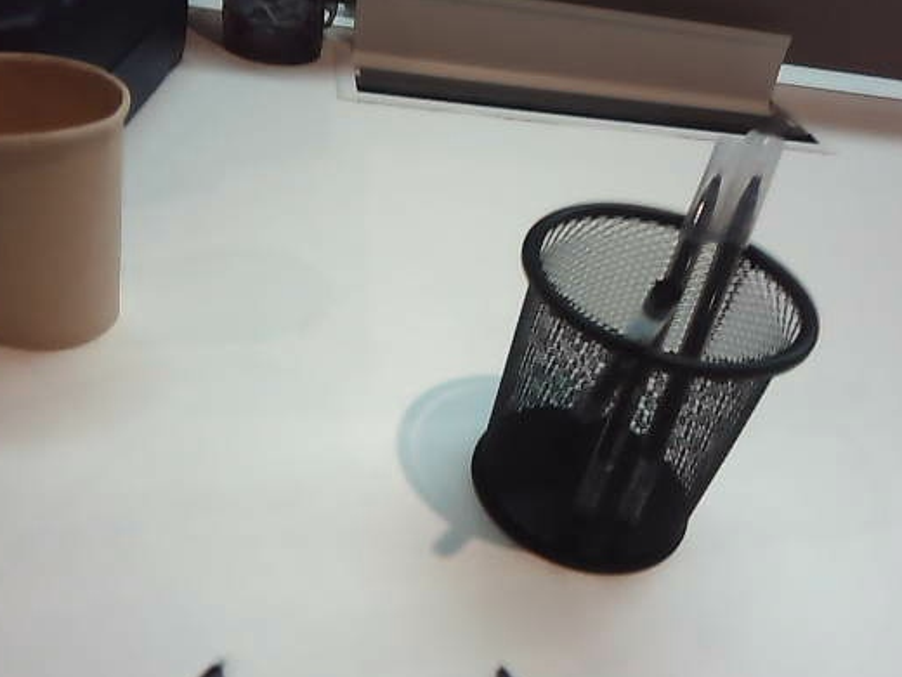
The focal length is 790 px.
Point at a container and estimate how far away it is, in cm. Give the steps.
Pixel: (646, 391)
Edge pixels: (506, 362), (745, 420)
Span in pixels = sqrt((745 - 506)**2 + (420 - 362)**2) = 246 px
Actual span ~ 7.5 cm
Depth = focal length * actual span / span in pixels = 790 * 7.5 / 246 = 24.1 cm
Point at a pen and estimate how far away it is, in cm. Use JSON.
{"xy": [724, 264], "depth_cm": 25.8}
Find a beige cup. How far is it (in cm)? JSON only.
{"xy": [13, 193], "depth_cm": 26.1}
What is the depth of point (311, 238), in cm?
40.9
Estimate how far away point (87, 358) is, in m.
0.313
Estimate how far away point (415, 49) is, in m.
0.639
